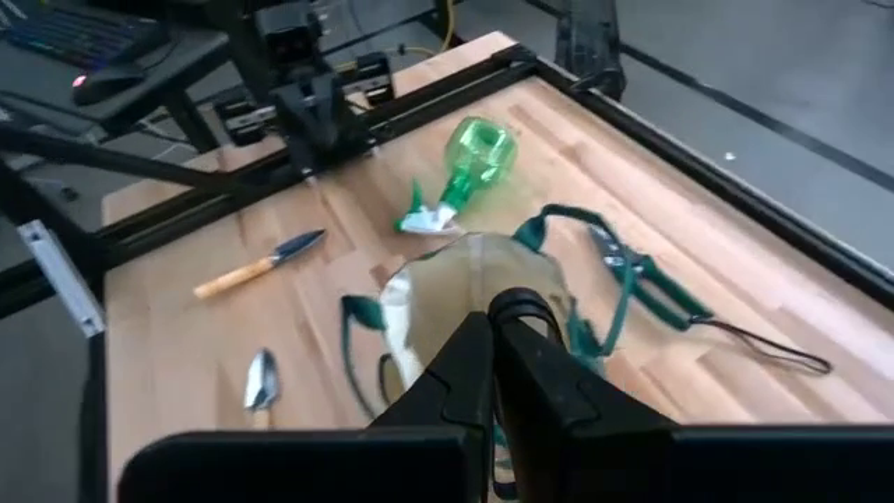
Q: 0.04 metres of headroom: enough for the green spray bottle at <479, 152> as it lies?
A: No
